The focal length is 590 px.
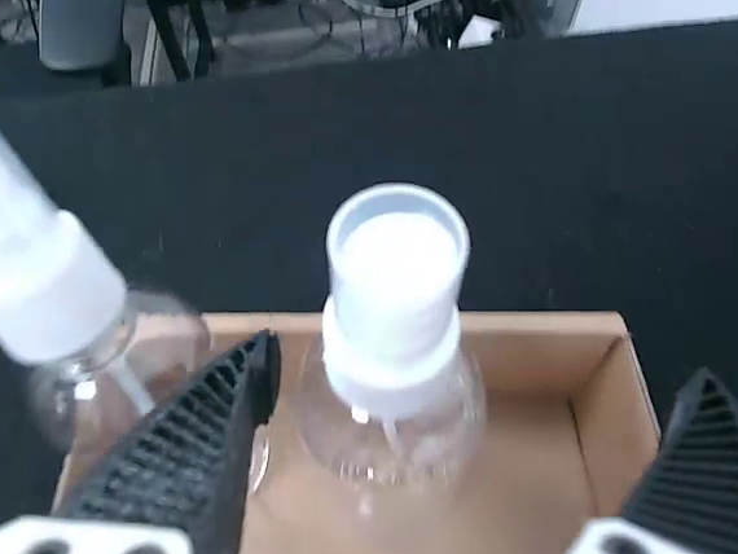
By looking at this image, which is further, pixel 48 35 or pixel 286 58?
pixel 286 58

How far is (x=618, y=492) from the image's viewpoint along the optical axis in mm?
191

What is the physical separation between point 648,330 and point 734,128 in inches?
4.93

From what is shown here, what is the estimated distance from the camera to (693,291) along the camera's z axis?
25.7cm

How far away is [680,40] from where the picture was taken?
1.068ft

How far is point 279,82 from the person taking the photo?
1.093 ft

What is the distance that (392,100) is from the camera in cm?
32.3

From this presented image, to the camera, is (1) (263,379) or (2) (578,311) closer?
(1) (263,379)

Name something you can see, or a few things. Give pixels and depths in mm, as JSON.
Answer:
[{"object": "brown cardboard box", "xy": [585, 344], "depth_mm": 200}]

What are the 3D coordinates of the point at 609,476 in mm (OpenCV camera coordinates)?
(78, 65, 197)

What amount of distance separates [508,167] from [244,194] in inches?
5.24

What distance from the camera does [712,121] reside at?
11.81 inches

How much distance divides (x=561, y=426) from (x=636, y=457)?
0.04 metres

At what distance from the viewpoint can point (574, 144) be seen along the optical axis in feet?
0.98

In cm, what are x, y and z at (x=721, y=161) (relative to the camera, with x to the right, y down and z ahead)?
(16.9, -5.6, 28.9)

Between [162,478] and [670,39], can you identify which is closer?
[162,478]

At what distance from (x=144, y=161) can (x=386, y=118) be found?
0.13 meters

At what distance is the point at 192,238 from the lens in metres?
0.28
